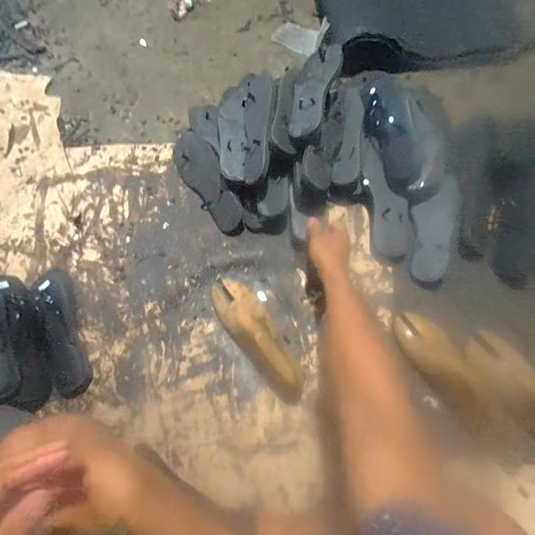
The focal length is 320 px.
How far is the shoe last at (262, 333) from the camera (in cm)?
56.1
